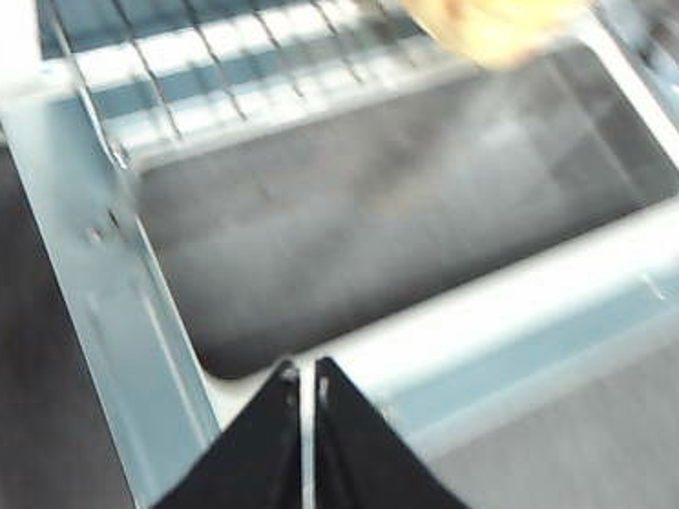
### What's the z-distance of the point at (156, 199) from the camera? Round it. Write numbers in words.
Thirty-four centimetres.

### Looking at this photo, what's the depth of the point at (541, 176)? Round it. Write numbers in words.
Thirty-nine centimetres.

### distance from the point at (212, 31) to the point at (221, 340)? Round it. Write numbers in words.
Twelve centimetres.

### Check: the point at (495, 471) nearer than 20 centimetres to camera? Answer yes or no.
No.

